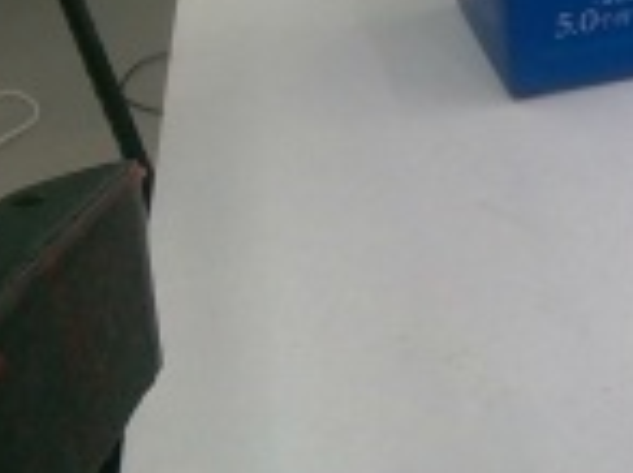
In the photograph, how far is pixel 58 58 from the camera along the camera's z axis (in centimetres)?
244.3

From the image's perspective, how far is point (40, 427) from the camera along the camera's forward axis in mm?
81

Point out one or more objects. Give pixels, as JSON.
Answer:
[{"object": "white sheet", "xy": [605, 354]}]

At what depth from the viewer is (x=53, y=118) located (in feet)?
7.129

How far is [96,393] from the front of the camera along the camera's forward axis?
0.293ft
